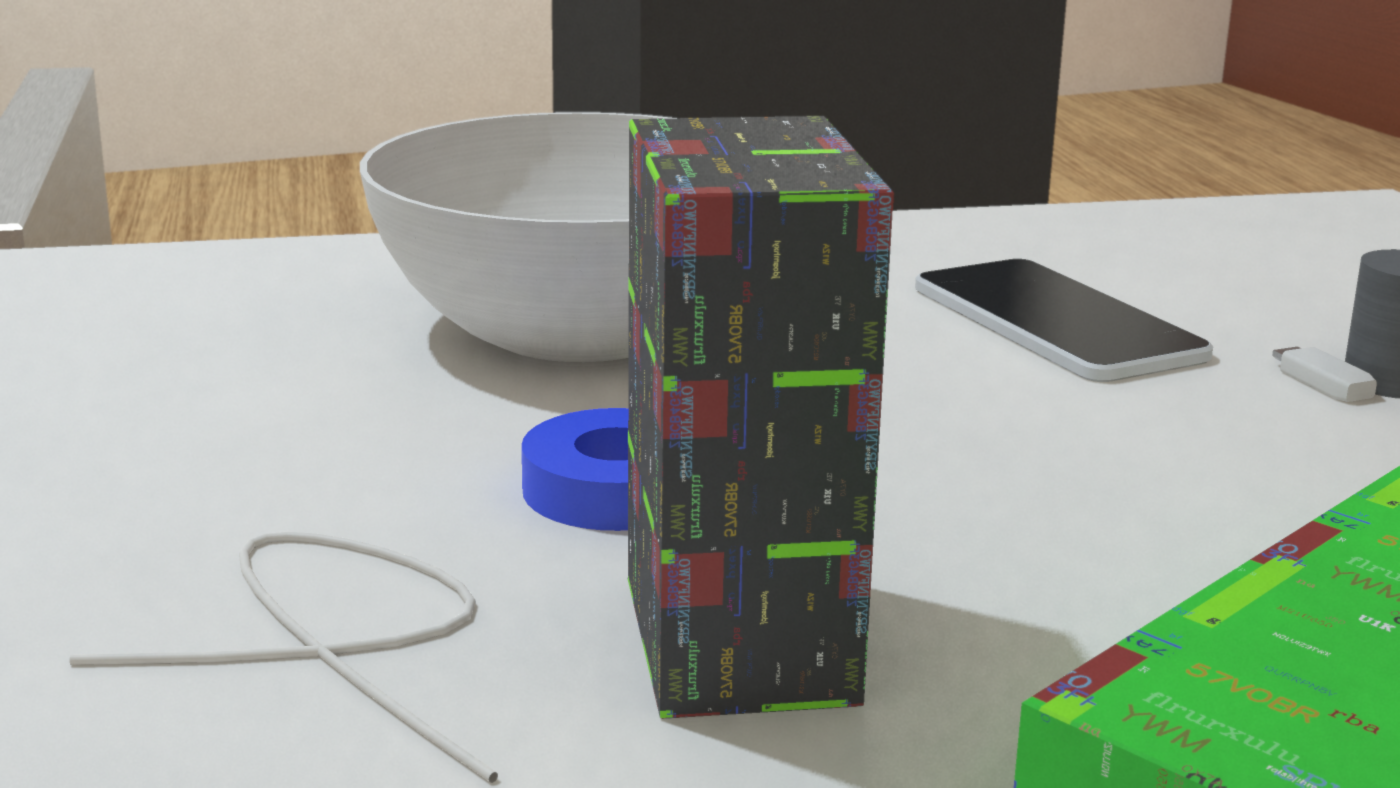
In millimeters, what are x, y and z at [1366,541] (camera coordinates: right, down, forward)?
(196, 43, 537)

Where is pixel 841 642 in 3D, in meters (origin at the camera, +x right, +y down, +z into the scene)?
(0.042, 0.073, 0.540)

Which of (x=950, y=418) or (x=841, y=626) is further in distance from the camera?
(x=950, y=418)

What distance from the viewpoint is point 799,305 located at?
1.637ft

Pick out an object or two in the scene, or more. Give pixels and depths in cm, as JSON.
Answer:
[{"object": "phone", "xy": [1064, 320], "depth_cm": 85.9}, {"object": "box", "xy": [754, 410], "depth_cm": 50.9}]

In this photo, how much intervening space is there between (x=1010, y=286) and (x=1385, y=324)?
0.610ft

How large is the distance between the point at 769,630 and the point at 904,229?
524mm

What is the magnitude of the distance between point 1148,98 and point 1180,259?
3.833m

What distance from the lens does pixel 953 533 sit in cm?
66.3

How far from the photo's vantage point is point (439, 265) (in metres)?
0.770

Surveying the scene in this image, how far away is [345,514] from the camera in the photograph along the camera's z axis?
0.669 meters

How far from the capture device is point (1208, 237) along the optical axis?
1.021 meters

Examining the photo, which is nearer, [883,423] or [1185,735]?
[1185,735]

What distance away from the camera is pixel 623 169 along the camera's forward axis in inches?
36.27

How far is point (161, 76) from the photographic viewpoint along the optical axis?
377.5 cm

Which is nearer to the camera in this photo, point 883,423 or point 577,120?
point 883,423

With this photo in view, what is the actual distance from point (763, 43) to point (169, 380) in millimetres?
1073

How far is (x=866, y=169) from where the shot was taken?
0.511 m
